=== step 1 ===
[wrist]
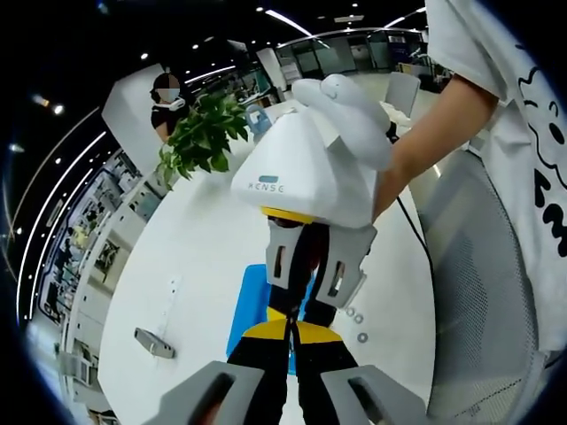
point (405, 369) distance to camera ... 171 mm.
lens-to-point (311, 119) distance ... 74 mm.
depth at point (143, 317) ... 401 mm.
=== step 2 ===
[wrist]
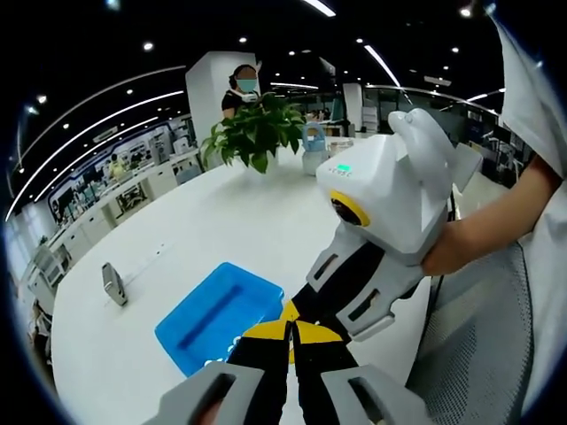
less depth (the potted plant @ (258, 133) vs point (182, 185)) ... The potted plant @ (258, 133).
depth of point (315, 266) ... 158 mm.
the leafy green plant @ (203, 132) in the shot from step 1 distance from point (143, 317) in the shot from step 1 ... 607 mm.
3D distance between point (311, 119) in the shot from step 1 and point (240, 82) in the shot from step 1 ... 5578 mm.
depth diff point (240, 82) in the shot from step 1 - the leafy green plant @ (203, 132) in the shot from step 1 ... 3335 mm.
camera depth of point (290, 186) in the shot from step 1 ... 70 mm.
